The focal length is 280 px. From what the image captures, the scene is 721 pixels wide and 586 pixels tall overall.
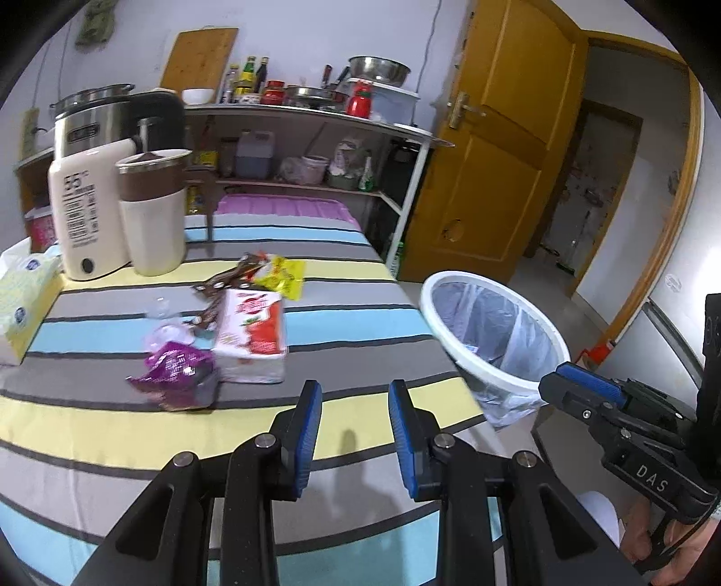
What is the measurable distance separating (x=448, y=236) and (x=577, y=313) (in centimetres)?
160.3

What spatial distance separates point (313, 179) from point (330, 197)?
0.646ft

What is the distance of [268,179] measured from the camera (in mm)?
1059

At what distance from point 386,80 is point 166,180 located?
42.54 inches

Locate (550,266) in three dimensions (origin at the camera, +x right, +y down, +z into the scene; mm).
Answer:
(2300, -581, 2678)

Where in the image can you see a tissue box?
[23, 307]

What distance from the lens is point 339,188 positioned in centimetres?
115.0

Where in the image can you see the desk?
(113,433)

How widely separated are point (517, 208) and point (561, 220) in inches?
79.22

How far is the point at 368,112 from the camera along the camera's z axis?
778 millimetres

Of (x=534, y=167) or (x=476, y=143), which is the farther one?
(x=534, y=167)

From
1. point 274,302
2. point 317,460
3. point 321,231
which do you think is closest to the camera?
point 317,460

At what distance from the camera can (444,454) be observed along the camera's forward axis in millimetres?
71

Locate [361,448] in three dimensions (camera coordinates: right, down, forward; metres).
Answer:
(0.003, 0.091, 0.174)

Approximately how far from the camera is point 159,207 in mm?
216

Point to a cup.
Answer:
(151, 212)

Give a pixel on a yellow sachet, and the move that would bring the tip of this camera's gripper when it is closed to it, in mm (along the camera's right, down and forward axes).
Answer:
(282,277), offset (-77, -73, 148)

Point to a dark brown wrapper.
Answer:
(225, 282)

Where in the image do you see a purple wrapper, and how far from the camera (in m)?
[176,368], 0.144 m

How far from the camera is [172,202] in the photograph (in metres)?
0.23

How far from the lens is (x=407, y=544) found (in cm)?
12.4

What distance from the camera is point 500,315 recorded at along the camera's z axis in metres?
0.44
